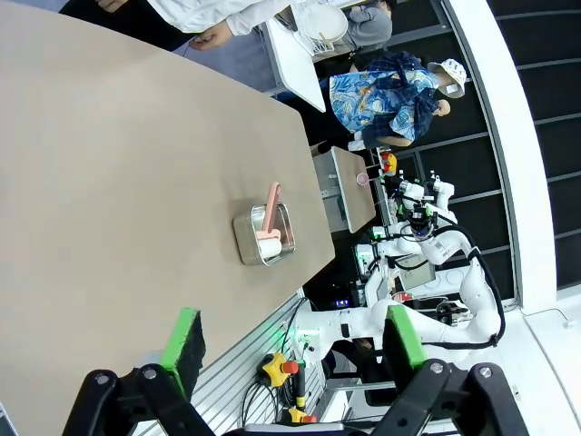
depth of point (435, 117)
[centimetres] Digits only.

424.6

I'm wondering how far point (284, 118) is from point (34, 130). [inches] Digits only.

33.8

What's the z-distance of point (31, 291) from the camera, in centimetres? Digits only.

27.6

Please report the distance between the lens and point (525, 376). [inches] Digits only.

102.1

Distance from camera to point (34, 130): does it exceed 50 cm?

no

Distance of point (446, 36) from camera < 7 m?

yes

